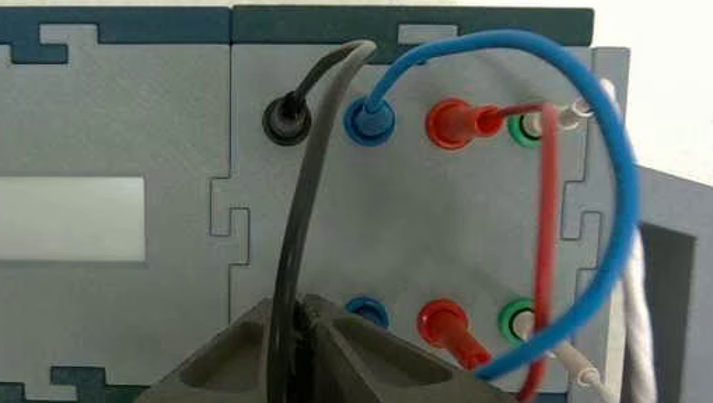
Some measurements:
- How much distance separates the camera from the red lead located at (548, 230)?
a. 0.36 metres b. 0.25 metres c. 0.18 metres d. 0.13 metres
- c
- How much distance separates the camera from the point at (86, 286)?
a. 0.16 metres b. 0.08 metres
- a
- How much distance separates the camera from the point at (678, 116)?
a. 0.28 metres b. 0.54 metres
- a
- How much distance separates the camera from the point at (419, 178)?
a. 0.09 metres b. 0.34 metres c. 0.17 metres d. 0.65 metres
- c
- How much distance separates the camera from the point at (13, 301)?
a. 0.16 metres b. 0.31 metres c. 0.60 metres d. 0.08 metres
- a
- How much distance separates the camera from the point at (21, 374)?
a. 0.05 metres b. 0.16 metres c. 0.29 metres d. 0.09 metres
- b
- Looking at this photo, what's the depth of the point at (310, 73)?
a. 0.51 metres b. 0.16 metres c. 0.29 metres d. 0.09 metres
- b
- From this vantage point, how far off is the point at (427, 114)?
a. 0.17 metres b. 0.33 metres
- a
